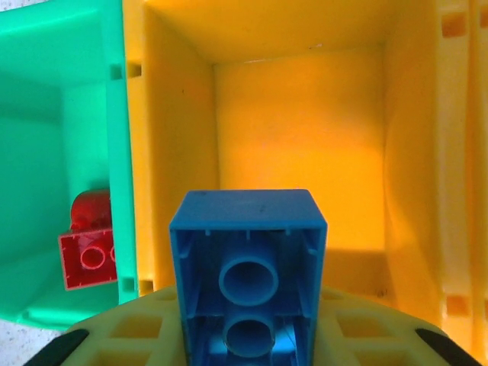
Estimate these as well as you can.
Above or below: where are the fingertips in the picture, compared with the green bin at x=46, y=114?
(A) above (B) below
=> B
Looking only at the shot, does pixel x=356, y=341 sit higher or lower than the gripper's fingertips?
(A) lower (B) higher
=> A
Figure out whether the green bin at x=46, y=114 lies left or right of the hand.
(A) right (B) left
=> B
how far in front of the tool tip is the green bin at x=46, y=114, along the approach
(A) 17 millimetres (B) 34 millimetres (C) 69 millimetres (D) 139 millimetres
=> D
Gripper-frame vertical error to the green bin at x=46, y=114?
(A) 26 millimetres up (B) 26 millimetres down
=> A
